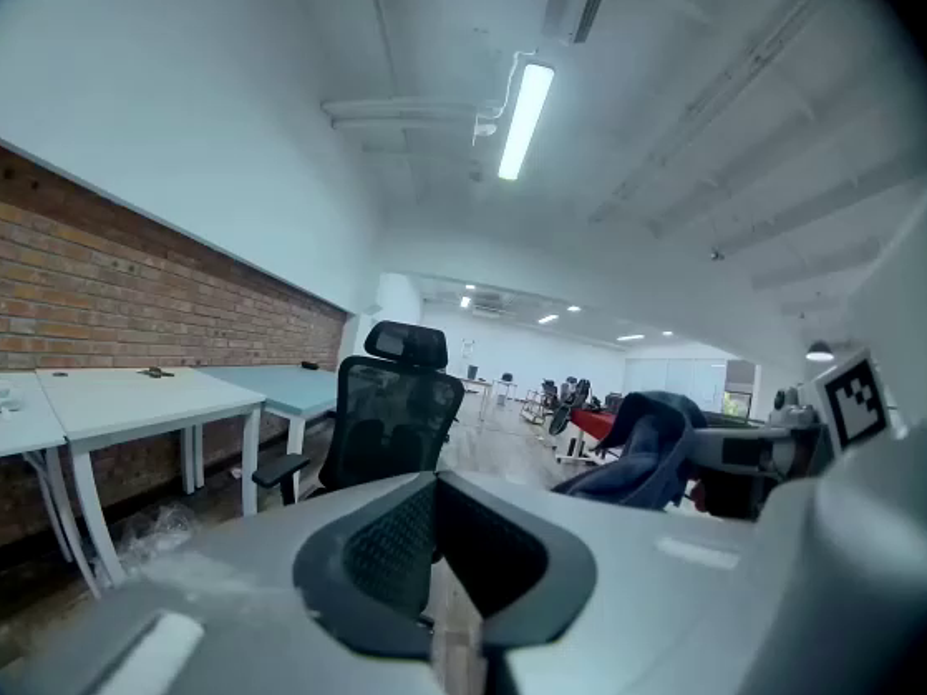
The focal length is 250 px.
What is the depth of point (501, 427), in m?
4.10
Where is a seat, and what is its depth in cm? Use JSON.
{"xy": [395, 410], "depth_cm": 92.6}
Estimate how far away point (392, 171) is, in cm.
254.0
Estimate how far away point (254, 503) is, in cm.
97.9
